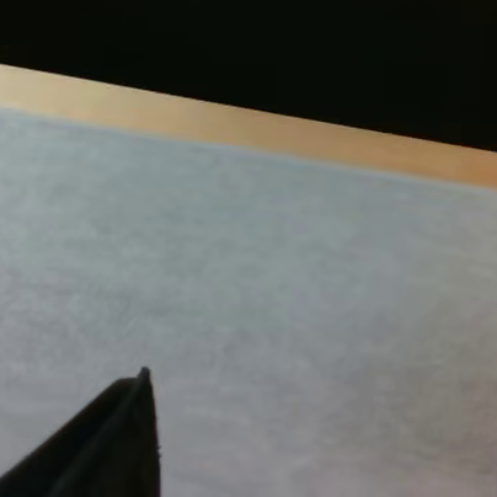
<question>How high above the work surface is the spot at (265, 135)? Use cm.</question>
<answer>0 centimetres</answer>
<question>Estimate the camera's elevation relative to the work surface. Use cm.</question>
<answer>45 centimetres</answer>
